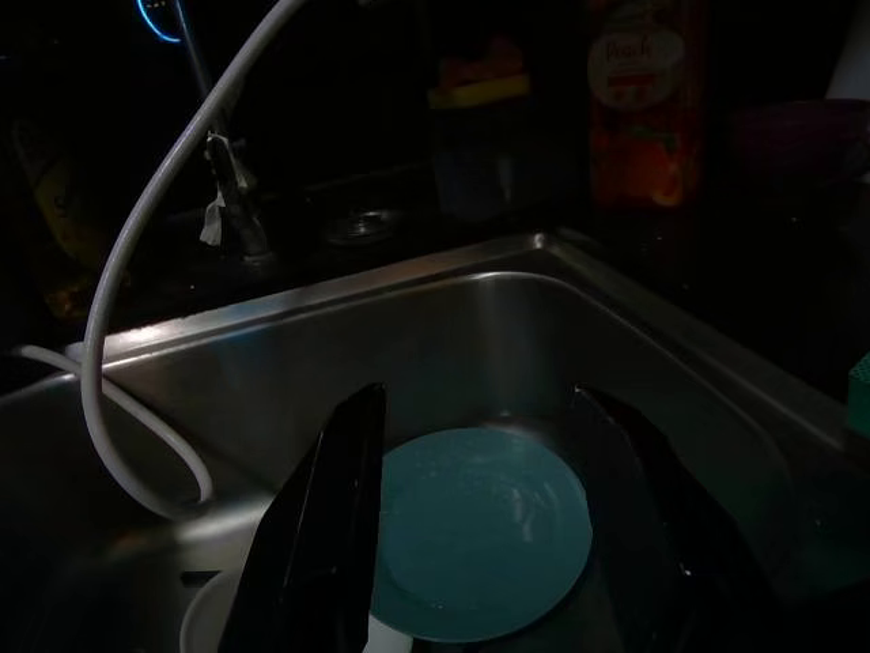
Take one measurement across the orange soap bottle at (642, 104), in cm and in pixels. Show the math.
Actual size ≈ 8.2 cm
Edge pixels: (592, 104), (700, 104)
Size in the image = 700 − 592 = 108 px
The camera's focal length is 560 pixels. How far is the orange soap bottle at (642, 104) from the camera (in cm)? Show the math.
Distance = focal length × actual size ÷ size in the image = 560 × 8.2 ÷ 108 = 42.5 cm
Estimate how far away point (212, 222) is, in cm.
47.5
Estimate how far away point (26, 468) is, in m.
0.436
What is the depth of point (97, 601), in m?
0.452
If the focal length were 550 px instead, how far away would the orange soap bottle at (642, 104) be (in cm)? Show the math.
Distance = focal length × actual size ÷ size in the image = 550 × 8.2 ÷ 108 = 41.8 cm
